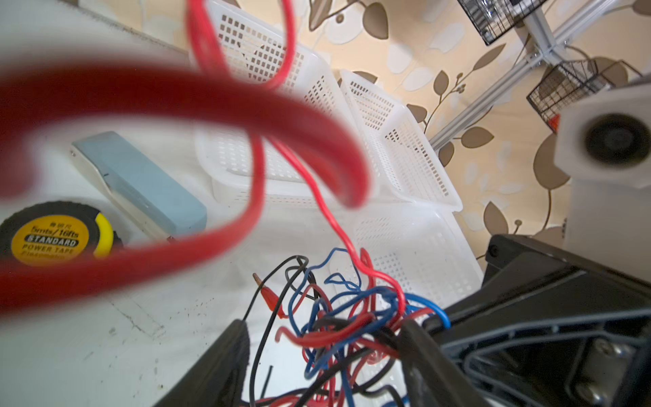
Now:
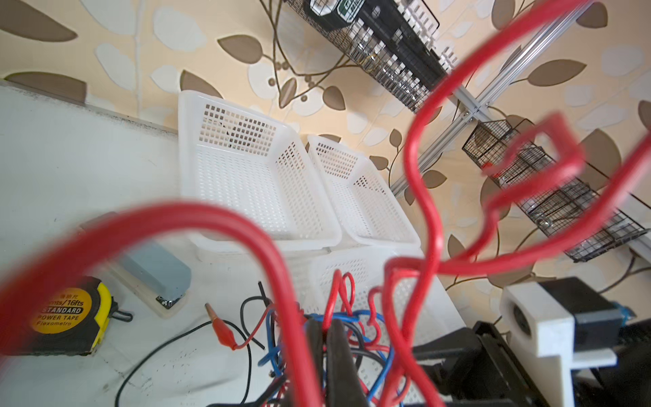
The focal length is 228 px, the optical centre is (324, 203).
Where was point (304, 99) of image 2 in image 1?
[340, 19]
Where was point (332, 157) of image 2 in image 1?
[364, 102]
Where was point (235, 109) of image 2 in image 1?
[257, 25]
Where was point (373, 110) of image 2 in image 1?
[421, 43]
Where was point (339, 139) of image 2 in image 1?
[375, 80]
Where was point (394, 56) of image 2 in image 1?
out of view
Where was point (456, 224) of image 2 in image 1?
[498, 190]
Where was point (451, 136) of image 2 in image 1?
[509, 84]
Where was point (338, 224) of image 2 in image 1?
[375, 173]
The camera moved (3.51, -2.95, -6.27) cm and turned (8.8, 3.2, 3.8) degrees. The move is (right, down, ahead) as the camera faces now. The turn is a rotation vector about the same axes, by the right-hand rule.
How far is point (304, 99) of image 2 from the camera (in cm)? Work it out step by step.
Match in image 1: (340, 19)
Lens distortion: small, but non-square pixels can throw off triangulation
Depth ~ 58.1 cm
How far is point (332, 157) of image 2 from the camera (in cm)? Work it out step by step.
Match in image 1: (364, 102)
Lens distortion: small, but non-square pixels can throw off triangulation
Depth ~ 71.5 cm
